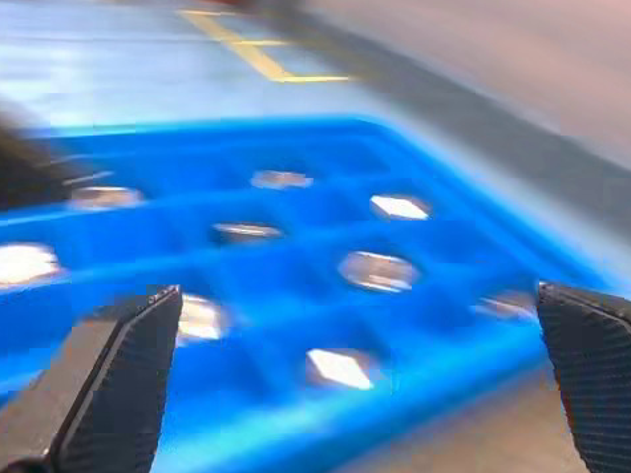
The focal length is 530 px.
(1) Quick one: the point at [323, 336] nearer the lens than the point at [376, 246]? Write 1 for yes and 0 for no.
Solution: 1
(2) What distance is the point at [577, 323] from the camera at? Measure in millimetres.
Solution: 91mm
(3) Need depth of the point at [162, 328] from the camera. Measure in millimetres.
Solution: 91mm
